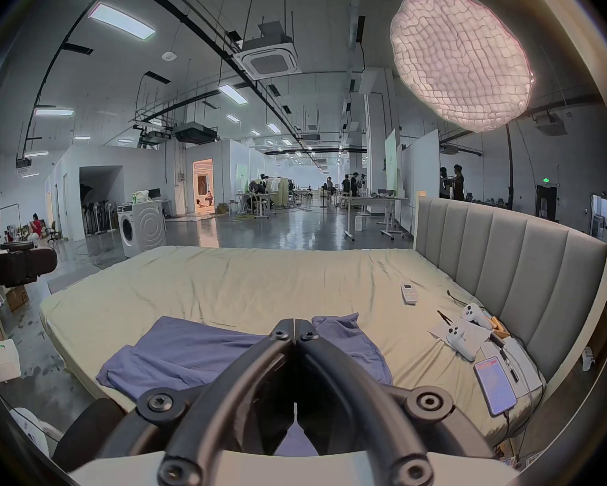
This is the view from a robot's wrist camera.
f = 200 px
Depth of the surface at [221, 237] from the viewer? roughly 3788 mm
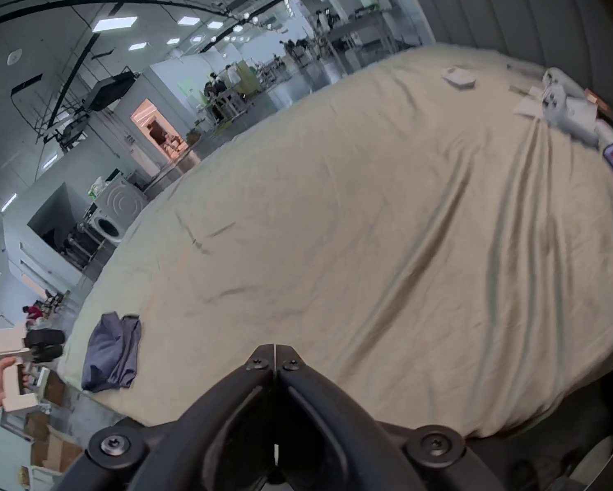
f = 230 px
Depth of the surface at [77, 167] from the viewer? roughly 4460 mm
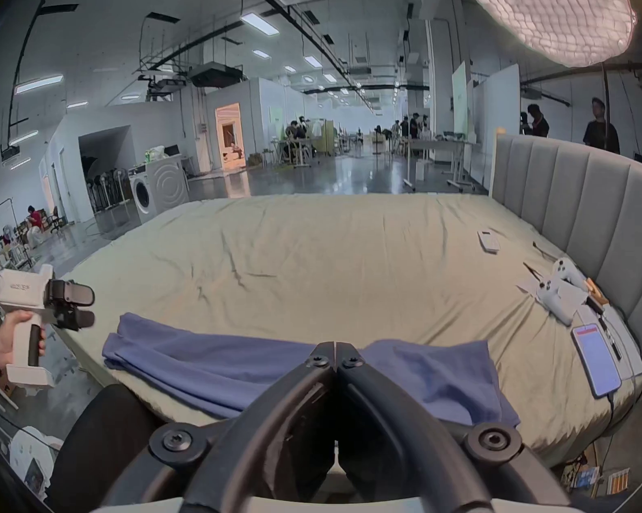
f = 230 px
Depth of the surface at [219, 317] from the viewer? roughly 429 mm
